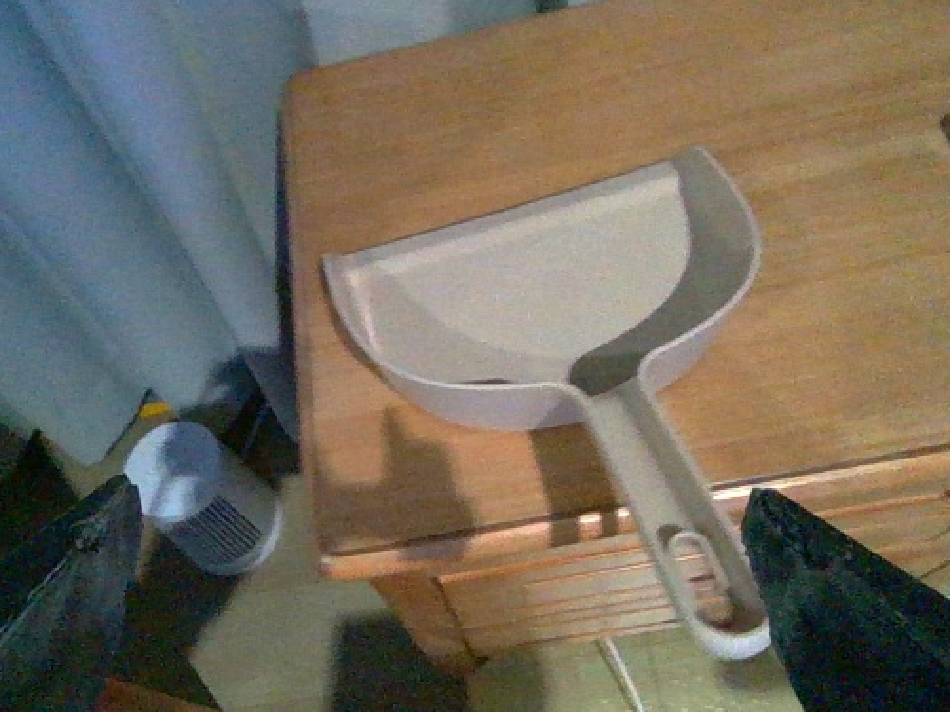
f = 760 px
hand-frame displacement to the glossy beige plastic handle @ <705, 576> (m; use signs: + is left and down and forward)	[-0.113, 0.141, 0.120]
fingertip plane to the dustpan @ <546, 312> (m)	0.303
sideways alignment to the dustpan @ <546, 312> (m; use signs: + is left)	-0.089
